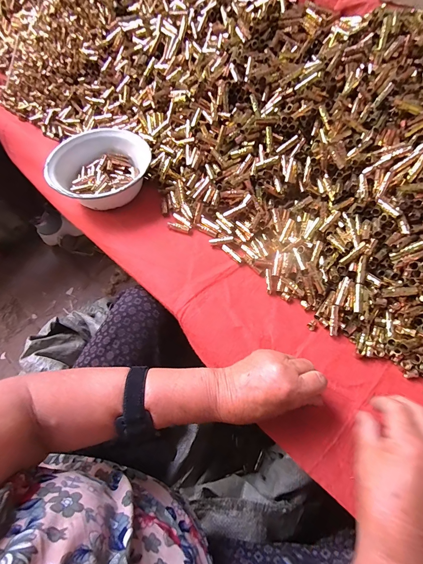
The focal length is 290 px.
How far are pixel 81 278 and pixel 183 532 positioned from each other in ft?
2.806

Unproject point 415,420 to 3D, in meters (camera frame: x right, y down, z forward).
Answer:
(0.185, 0.126, 0.264)

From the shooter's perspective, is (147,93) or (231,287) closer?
(231,287)

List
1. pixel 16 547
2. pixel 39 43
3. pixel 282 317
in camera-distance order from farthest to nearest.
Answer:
1. pixel 39 43
2. pixel 282 317
3. pixel 16 547

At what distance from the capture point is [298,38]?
0.531m

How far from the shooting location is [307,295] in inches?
16.08

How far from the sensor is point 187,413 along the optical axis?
302mm

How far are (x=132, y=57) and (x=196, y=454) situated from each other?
0.797 m

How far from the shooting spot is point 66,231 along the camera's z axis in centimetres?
101.2

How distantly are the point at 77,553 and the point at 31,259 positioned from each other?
1.008 m

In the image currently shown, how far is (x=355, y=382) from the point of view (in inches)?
14.03

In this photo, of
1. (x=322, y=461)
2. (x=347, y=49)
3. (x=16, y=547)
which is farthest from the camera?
(x=347, y=49)

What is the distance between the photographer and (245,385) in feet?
0.998

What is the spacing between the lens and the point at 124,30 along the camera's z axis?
64.5cm

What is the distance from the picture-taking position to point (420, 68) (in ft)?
1.434

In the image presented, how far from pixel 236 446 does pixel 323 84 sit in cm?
70.8

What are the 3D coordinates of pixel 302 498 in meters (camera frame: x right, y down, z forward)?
(0.140, 0.332, 0.445)

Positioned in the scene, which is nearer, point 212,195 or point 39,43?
point 212,195

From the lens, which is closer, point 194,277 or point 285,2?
point 194,277

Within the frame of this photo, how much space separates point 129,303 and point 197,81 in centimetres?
43.3

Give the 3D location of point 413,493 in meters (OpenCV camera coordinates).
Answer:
(0.155, 0.162, 0.222)

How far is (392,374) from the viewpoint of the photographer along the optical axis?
366mm

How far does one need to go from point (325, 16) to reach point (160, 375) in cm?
66.7
